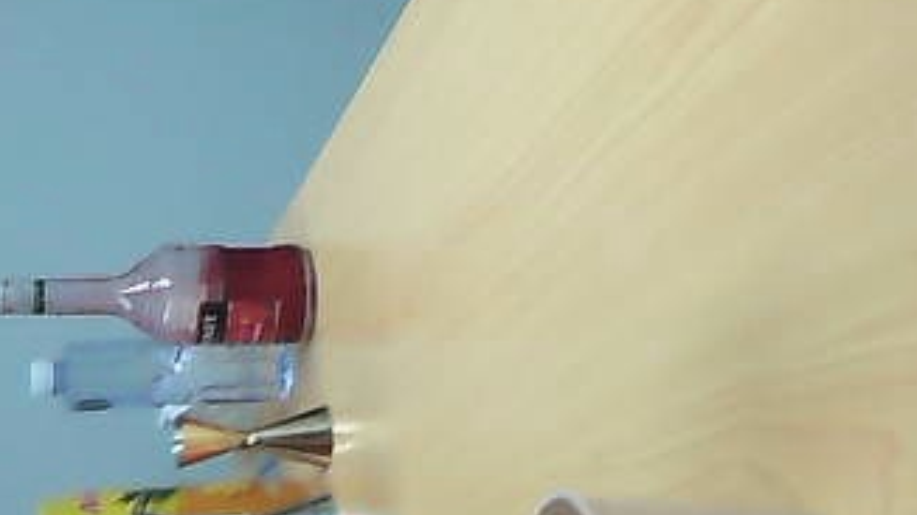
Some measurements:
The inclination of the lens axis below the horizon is 21 degrees.
